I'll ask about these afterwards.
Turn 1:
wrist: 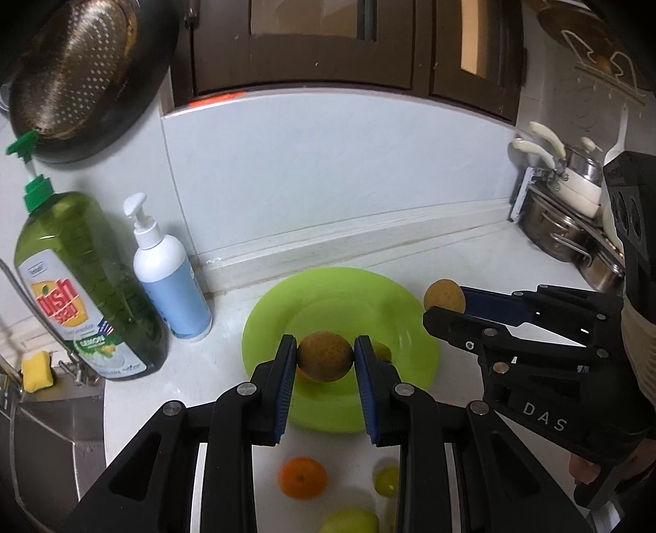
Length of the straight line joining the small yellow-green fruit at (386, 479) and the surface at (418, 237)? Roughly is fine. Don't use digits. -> Three hundred ninety-five millimetres
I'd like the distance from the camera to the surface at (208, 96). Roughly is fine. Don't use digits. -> Two hundred thirty-three millimetres
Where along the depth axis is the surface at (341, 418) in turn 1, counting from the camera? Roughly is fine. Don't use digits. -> Two hundred eight millimetres
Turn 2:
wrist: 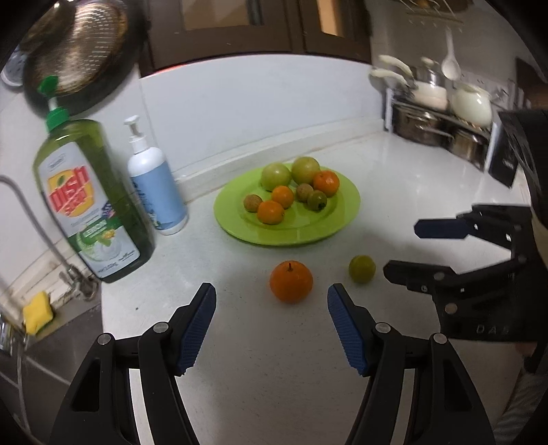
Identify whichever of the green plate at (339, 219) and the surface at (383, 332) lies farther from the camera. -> The green plate at (339, 219)
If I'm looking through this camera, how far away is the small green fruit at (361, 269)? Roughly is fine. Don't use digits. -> One hundred ninety-four millimetres
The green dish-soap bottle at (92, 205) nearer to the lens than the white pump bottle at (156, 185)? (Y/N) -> Y
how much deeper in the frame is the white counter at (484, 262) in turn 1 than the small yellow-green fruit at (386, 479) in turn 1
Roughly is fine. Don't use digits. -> Two hundred fifty-three millimetres
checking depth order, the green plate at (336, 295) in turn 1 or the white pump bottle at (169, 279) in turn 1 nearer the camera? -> The white pump bottle
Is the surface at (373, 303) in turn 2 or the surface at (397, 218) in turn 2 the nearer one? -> The surface at (373, 303) in turn 2
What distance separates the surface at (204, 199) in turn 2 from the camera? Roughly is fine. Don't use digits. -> Three hundred seventy-four millimetres
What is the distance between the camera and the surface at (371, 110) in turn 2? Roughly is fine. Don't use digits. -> Five hundred sixty-eight millimetres
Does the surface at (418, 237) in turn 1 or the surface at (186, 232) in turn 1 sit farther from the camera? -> The surface at (418, 237) in turn 1
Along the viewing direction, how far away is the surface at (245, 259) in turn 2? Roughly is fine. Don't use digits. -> Two hundred fifty-one millimetres
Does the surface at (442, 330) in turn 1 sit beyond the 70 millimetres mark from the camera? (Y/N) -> Y
